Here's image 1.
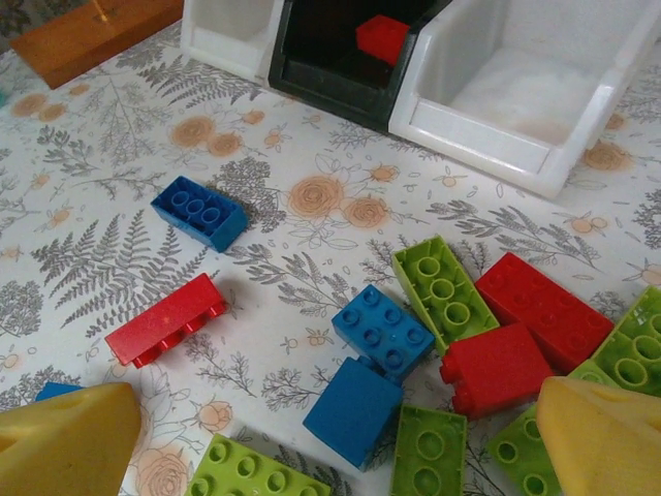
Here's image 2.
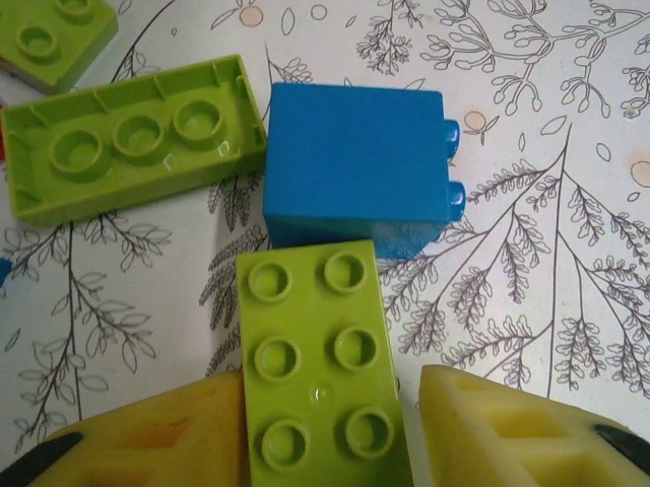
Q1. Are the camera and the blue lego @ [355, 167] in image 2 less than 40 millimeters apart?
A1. No.

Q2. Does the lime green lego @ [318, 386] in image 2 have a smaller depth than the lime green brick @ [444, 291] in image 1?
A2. Yes.

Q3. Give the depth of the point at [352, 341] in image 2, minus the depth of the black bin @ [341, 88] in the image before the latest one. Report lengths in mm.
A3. -224

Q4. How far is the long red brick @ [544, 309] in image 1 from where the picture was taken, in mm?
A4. 209

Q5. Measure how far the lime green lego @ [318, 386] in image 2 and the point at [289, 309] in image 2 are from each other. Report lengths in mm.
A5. 17

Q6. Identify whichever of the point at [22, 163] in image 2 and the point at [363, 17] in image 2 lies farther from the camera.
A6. point at [363, 17] in image 2

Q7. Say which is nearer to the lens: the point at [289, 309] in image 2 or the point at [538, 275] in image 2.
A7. point at [289, 309] in image 2

